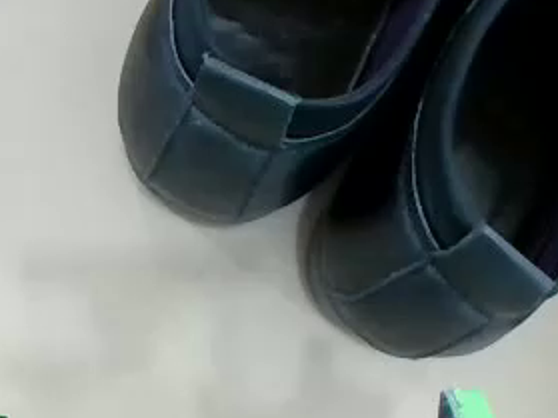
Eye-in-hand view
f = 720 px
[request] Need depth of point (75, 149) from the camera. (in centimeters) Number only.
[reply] 24.3
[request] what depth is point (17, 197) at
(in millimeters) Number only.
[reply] 236
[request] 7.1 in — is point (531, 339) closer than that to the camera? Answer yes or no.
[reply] No
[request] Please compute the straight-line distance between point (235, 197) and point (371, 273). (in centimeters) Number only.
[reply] 4.3
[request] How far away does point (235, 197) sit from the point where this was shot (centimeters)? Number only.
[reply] 20.3
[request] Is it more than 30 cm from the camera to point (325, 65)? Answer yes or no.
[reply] No
